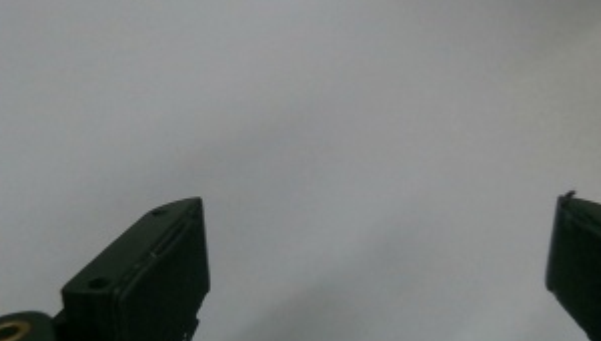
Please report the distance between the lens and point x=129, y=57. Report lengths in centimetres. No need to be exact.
Maybe 22 centimetres.
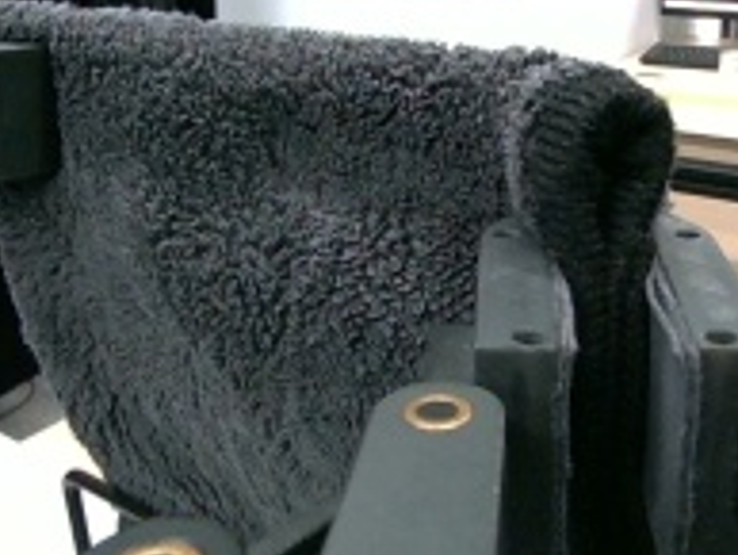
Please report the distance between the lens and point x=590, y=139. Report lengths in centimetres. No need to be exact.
Maybe 9 centimetres.
